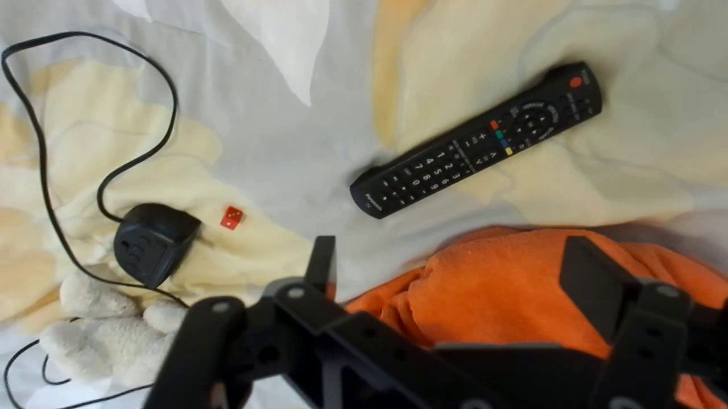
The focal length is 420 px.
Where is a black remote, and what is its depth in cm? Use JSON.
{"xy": [476, 141], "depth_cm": 33.4}
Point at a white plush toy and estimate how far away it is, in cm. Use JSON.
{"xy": [108, 347], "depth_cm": 47.5}
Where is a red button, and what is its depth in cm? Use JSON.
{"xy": [576, 82], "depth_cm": 30.1}
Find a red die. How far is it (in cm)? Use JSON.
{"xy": [231, 217], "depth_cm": 40.7}
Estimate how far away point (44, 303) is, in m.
0.515
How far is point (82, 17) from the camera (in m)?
0.335
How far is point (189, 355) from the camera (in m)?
0.090
